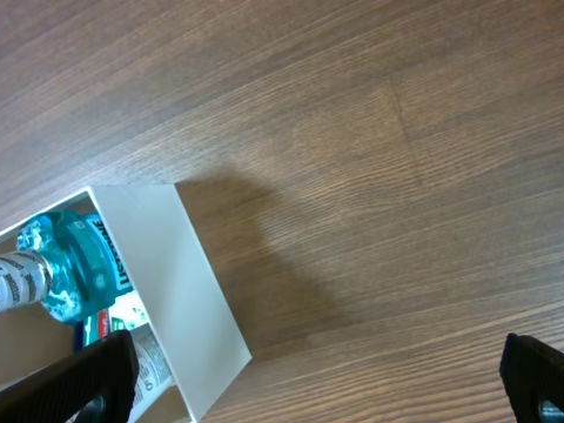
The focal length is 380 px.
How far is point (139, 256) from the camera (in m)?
0.279
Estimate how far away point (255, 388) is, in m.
0.366
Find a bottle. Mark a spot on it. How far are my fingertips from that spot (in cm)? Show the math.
Where the fingertips would meet: at (328, 350), depth ≈ 9.5 cm
Bottle: at (62, 270), depth ≈ 23.3 cm
Forward = object depth - fingertip depth = 23.3 - 9.5 = 13.8 cm
Right of the fingertips ≈ -16.4 cm
Down from the fingertips ≈ 0.3 cm
Straight-line distance = sqrt(forward^2 + right^2 + down^2) = sqrt(13.8^2 + (-16.4)^2 + 0.3^2) = 21.4 cm
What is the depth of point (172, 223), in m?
0.334
